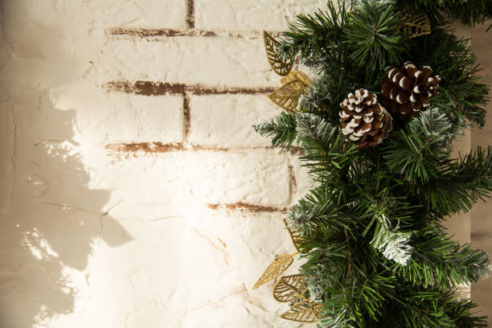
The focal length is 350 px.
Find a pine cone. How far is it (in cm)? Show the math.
Pixel: (364, 119)
Edge pixels: (351, 93), (376, 145)
Size in pixels = √((376 − 351)² + (145 − 93)²) = 58 px
True size ≈ 6.1 cm
Distance = focal length × true size / size in pixels = 350 × 6.1 / 58 = 36.8 cm
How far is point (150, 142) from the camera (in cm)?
57.2
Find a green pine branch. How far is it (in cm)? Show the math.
Pixel: (280, 129)
Edge pixels: (256, 131), (295, 128)
Size in pixels = √((295 − 256)² + (131 − 128)²) = 39 px
True size ≈ 4.6 cm
Distance = focal length × true size / size in pixels = 350 × 4.6 / 39 = 41.3 cm
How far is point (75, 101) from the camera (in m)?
0.568
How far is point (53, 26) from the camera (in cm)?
55.9
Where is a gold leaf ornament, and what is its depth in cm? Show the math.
Pixel: (276, 56)
Edge pixels: (263, 31), (285, 75)
Size in pixels = √((285 − 263)² + (75 − 31)²) = 49 px
True size ≈ 6.0 cm
Distance = focal length × true size / size in pixels = 350 × 6.0 / 49 = 42.9 cm
